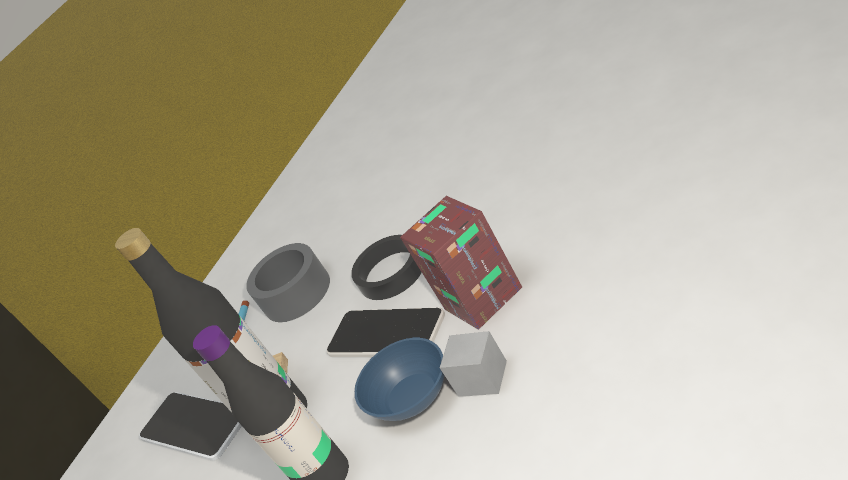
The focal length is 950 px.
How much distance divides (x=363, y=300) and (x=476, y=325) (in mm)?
198

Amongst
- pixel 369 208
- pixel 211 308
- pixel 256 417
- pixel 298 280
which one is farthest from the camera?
pixel 369 208

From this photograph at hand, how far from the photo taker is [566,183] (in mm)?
1216

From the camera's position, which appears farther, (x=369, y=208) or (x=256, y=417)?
(x=369, y=208)

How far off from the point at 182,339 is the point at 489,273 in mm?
343

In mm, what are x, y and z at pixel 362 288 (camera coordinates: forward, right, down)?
(1208, -78, 62)

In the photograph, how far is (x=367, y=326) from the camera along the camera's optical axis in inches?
45.95

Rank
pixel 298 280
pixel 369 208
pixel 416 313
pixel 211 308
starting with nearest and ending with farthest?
pixel 211 308 → pixel 416 313 → pixel 298 280 → pixel 369 208

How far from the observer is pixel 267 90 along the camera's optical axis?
3585mm

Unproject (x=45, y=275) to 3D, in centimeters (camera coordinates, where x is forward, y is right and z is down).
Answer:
(326.2, -130.3, 12.2)

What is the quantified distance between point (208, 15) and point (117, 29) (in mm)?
774

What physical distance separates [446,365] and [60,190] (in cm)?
314.8

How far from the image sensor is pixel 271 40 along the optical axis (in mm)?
3943

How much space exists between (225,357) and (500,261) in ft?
1.11

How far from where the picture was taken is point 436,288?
3.611ft

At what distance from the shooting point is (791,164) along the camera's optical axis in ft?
3.48

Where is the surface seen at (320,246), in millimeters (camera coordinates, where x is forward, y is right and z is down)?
(1360, -149, 9)

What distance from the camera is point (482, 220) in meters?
1.04

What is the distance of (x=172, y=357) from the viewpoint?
1.32 meters

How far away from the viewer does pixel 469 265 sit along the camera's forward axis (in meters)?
1.05

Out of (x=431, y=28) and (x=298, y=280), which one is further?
(x=431, y=28)

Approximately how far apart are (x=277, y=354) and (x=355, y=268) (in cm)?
15.0

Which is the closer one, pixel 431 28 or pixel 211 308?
pixel 211 308
